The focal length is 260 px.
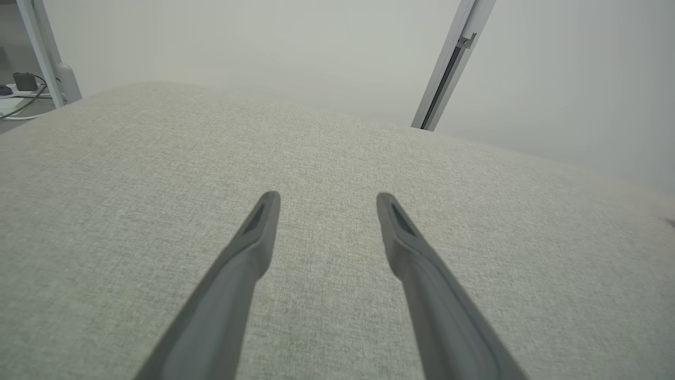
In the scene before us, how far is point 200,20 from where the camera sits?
0.590 metres

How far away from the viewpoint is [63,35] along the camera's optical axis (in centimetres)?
61.3

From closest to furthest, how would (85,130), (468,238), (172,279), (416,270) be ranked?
(416,270) → (172,279) → (468,238) → (85,130)

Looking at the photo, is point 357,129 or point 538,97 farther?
point 538,97

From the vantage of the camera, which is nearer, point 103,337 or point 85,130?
point 103,337

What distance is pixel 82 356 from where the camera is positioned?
115 millimetres

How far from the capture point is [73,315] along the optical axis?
0.127 metres

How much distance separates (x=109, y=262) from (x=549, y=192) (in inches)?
16.85

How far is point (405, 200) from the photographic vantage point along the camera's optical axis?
24.4 centimetres

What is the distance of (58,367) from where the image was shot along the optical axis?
11.0 cm

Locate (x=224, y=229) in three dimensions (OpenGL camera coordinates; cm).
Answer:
(-8.0, -3.4, -18.3)

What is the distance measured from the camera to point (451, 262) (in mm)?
195

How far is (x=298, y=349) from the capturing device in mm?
136

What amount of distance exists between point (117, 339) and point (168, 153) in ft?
0.538

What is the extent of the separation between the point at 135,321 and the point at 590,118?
997 mm

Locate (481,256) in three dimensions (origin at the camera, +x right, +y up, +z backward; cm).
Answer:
(11.6, -5.9, -20.5)

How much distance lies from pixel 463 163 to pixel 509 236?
12.5 cm

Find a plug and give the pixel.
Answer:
[21, 86]
